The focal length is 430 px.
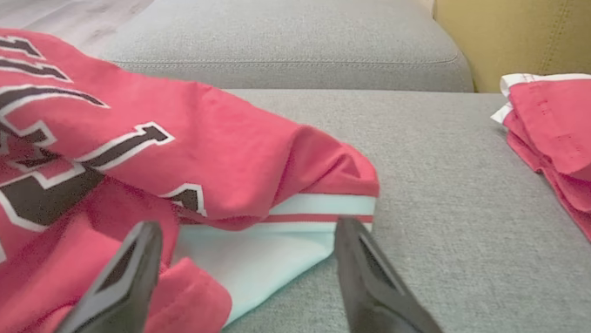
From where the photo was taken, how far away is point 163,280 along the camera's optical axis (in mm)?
120

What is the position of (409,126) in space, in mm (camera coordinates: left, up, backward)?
(-81, 28, -326)

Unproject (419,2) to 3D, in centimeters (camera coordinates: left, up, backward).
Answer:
(-24.6, 32.9, -92.6)

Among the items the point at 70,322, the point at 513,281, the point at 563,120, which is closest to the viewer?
the point at 70,322

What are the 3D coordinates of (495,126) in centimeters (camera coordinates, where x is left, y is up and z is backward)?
(-14.5, 2.8, -33.5)

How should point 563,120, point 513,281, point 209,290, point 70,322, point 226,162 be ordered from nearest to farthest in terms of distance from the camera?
1. point 70,322
2. point 209,290
3. point 226,162
4. point 513,281
5. point 563,120

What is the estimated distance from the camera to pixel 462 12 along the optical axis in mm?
738

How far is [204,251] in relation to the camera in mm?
194

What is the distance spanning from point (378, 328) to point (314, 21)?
2.108 ft

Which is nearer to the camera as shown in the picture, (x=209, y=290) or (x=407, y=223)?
(x=209, y=290)

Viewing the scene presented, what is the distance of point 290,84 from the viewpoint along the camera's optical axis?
1.971 feet

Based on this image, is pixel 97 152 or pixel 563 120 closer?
pixel 97 152

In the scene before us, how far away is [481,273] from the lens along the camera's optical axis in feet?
0.653

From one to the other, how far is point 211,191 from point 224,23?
552 millimetres

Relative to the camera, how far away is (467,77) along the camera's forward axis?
0.645m

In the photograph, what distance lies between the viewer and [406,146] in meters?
0.297

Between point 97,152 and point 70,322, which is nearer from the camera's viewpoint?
point 70,322

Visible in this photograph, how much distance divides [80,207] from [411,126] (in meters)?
0.245

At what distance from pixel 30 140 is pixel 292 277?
0.116m

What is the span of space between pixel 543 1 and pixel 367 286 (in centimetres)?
57.3

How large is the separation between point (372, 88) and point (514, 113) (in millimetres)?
311

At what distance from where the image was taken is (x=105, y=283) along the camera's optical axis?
8.3 cm

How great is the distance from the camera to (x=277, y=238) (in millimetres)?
201
